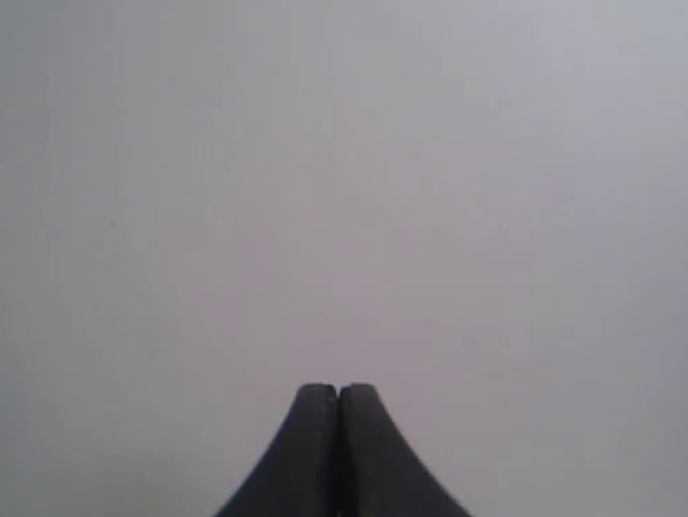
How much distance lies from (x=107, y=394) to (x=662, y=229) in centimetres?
48.3

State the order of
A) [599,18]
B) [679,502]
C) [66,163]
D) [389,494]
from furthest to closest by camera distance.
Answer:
1. [679,502]
2. [599,18]
3. [66,163]
4. [389,494]

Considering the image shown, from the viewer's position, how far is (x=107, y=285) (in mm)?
529

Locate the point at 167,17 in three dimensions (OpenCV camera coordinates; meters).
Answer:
(-0.137, -0.188, 0.522)

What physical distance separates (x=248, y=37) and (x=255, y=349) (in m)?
0.249

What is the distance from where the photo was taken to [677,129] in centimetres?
57.8

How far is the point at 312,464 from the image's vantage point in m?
0.088

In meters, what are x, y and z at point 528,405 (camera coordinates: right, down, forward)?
(0.166, 0.132, 0.614)

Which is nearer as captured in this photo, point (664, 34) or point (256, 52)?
point (256, 52)

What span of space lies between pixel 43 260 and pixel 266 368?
193 mm

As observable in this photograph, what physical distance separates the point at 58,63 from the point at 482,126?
1.112ft

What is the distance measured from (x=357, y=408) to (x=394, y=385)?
0.479m

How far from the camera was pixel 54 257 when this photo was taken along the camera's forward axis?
20.59 inches

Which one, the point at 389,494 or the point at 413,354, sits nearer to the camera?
the point at 389,494

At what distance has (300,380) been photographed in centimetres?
55.3

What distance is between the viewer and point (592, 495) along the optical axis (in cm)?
64.0

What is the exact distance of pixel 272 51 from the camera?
1.754ft

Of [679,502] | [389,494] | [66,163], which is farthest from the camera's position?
[679,502]

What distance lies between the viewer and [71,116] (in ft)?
1.704

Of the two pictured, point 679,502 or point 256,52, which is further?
point 679,502

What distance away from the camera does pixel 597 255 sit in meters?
0.585

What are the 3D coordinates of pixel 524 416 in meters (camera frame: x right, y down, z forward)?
(0.162, 0.142, 0.615)

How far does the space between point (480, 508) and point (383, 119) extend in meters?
0.357
